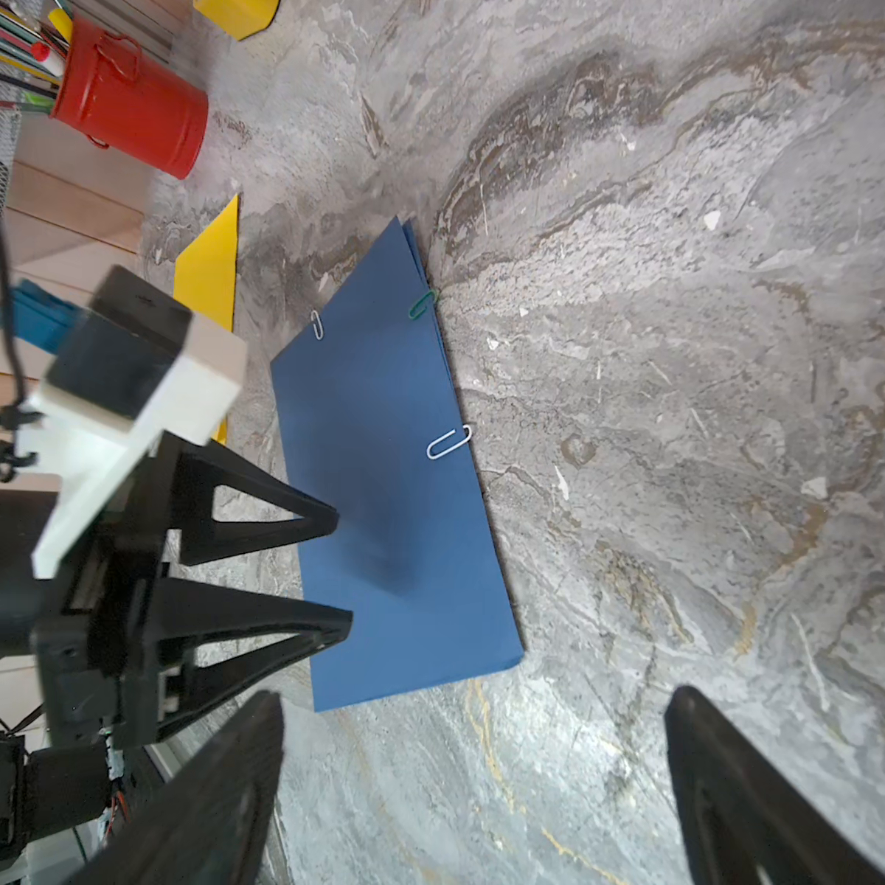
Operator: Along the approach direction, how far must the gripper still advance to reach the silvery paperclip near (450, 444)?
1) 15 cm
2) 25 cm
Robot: 1
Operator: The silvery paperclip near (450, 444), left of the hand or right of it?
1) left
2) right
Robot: 1
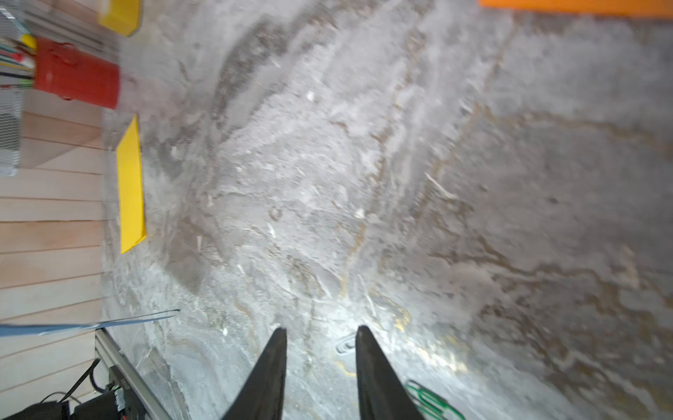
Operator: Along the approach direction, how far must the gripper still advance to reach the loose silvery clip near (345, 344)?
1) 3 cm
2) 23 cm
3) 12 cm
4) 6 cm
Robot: 1
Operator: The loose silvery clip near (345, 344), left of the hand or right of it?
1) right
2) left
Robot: 1
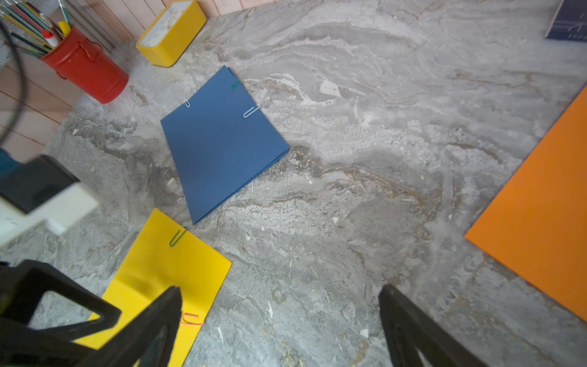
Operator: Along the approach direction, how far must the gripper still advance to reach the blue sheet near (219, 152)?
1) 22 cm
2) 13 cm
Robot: 1
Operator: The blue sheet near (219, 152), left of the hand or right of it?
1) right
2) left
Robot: 2
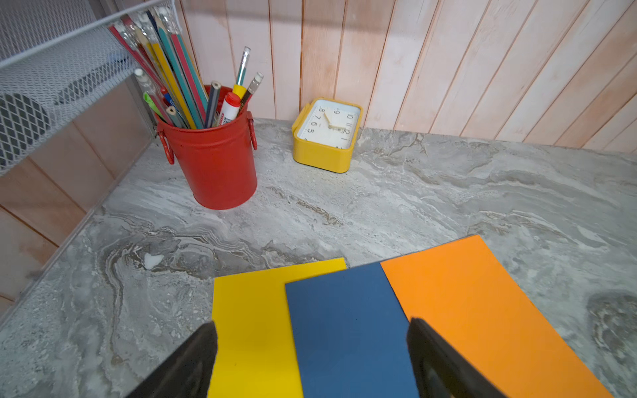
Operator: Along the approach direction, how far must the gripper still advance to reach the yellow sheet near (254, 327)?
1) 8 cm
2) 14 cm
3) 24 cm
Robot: 1
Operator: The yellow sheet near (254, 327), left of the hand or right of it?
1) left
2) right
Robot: 1
